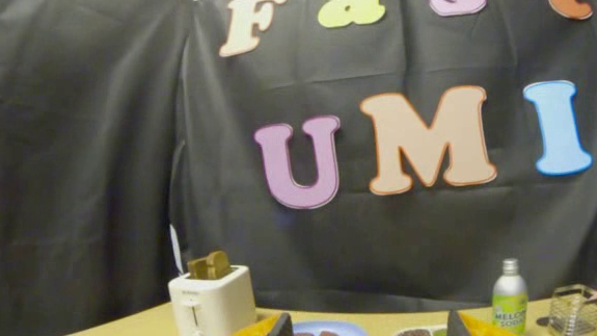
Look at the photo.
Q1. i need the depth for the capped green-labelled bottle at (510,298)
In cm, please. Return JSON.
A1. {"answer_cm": 41.9}

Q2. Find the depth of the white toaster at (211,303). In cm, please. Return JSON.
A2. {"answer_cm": 58.1}

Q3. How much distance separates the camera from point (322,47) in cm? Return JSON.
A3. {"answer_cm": 109.7}

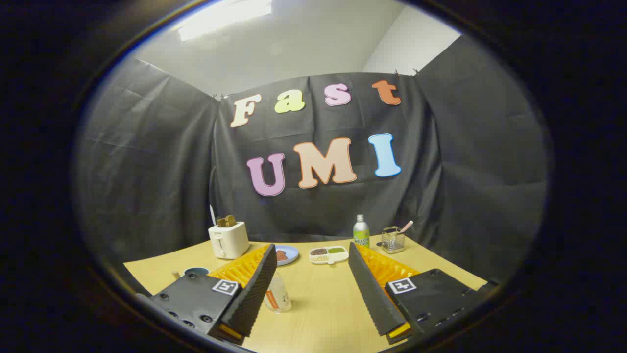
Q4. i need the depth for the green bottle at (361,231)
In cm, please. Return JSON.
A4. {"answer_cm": 53.0}

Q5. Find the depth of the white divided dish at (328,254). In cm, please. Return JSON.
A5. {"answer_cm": 56.7}

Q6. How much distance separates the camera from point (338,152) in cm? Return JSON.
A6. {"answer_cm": 96.4}

